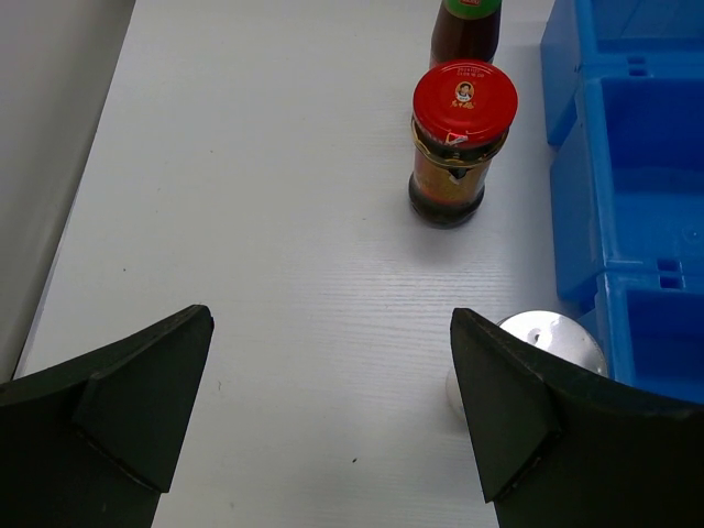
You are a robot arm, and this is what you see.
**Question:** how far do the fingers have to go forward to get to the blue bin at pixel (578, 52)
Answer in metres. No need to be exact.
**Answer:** About 0.24 m

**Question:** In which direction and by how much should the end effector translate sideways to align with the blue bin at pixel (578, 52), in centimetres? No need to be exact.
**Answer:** 17 cm right

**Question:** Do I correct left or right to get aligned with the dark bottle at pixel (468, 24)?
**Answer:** Right

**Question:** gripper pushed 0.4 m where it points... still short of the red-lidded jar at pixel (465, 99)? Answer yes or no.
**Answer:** No

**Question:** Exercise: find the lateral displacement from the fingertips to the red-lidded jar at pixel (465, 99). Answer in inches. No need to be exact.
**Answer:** 3 in right

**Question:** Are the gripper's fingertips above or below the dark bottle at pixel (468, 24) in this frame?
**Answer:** Below

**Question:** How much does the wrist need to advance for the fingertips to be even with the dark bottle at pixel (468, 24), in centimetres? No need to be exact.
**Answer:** About 25 cm

